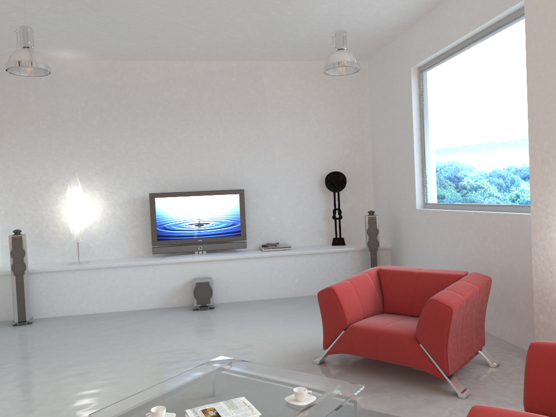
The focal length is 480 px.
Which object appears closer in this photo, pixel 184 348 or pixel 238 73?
pixel 184 348

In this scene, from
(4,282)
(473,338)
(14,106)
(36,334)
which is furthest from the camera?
(14,106)

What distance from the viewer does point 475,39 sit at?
4.92m

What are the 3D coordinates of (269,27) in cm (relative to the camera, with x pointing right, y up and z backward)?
(-11, 220, -587)

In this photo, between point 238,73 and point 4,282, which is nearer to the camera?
point 4,282

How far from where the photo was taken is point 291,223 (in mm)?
7446

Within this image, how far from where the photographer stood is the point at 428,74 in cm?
597

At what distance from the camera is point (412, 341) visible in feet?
11.6

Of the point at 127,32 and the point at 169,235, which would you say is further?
the point at 169,235

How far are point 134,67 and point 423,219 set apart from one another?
15.0ft

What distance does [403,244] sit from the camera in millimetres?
6624

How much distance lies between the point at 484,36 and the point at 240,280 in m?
4.21

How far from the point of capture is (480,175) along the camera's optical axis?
16.4ft

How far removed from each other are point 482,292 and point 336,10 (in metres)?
3.43

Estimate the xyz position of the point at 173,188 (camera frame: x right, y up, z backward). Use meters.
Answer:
(-1.55, 0.30, -7.13)

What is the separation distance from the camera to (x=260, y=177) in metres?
7.35

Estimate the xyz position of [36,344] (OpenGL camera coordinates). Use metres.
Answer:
(-2.56, -1.44, -5.10)

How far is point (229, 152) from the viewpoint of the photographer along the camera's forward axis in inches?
286

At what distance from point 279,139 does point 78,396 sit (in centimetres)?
474

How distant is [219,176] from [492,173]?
3.89 meters

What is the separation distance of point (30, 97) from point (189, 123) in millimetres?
2213

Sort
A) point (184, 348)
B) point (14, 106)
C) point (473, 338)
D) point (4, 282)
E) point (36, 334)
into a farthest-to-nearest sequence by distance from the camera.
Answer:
point (14, 106), point (4, 282), point (36, 334), point (184, 348), point (473, 338)

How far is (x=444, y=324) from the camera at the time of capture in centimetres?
336
